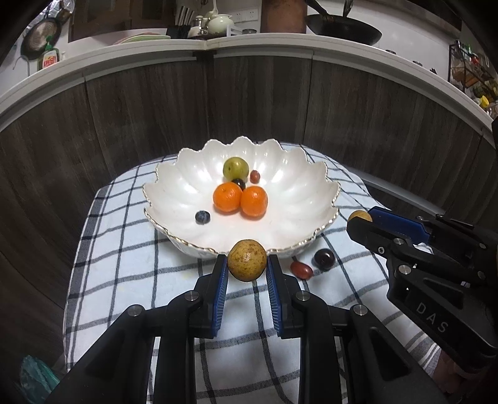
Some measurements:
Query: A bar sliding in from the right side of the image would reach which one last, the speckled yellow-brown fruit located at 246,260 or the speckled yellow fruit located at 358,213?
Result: the speckled yellow-brown fruit
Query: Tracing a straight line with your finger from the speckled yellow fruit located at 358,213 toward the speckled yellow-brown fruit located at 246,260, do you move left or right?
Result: left
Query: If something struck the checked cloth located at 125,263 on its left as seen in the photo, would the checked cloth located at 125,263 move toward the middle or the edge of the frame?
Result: the middle
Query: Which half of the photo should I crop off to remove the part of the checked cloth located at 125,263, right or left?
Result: left
